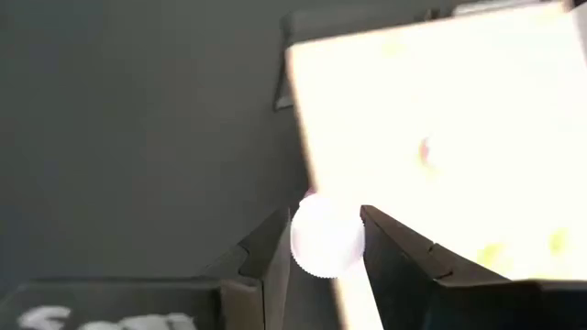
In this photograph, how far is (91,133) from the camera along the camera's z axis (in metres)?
0.311

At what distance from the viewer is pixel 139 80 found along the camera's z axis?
318mm

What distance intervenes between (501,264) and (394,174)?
92 mm

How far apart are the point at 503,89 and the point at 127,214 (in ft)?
1.155

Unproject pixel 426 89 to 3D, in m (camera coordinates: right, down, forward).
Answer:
(0.086, -0.050, 0.191)

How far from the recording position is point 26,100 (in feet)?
1.002

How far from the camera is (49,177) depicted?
0.999 feet

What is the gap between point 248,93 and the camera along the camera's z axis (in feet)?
1.079

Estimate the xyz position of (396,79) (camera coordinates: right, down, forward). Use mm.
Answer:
(65, -56, 189)

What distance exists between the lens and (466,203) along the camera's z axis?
0.627 ft

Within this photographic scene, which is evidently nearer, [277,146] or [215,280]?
[215,280]

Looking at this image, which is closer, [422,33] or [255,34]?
[422,33]

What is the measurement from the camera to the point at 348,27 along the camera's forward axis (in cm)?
34.3

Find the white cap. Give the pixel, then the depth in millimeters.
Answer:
[303,240], 91 millimeters

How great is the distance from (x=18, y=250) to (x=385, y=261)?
381 millimetres

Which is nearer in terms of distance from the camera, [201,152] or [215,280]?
[215,280]

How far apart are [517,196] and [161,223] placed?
31.5 cm

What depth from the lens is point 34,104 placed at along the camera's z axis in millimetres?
306
